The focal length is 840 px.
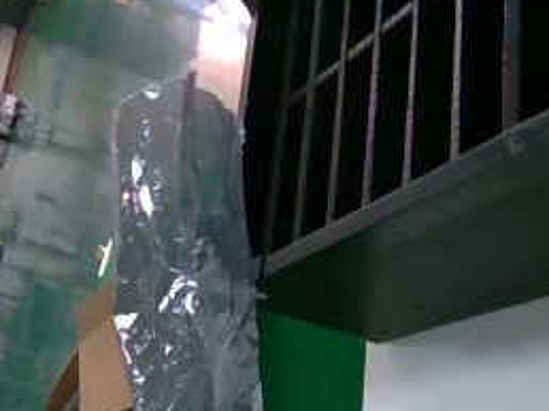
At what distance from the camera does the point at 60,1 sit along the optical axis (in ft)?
24.79

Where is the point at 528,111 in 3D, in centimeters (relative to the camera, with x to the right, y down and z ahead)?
(12.2, -4.5, 43.3)

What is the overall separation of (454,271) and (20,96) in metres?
8.01

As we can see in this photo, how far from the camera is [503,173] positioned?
15.71 inches

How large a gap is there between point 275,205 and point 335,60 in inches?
4.53

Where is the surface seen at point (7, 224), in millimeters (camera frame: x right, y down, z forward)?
(-2283, 156, 6945)

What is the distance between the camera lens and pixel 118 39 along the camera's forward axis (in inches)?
206.08

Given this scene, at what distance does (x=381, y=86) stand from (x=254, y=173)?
0.435 feet

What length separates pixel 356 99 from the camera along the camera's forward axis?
58.9 cm

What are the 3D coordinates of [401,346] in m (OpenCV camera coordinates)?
(0.095, 0.107, 0.650)

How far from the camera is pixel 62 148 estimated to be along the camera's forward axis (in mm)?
5893

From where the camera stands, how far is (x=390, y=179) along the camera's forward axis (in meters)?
0.53

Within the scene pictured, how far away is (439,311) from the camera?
589mm

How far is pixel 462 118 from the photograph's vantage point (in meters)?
0.47

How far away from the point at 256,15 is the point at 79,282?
13.244ft

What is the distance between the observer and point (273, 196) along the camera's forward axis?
0.63 m

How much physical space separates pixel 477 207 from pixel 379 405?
26.5cm
